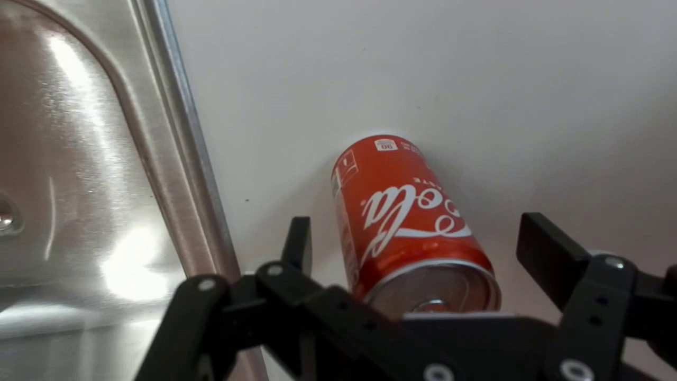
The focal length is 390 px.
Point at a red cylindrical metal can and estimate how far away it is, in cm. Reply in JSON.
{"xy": [419, 270], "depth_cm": 13.4}
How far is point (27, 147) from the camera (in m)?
0.202
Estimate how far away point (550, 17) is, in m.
0.194
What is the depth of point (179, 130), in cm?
20.3
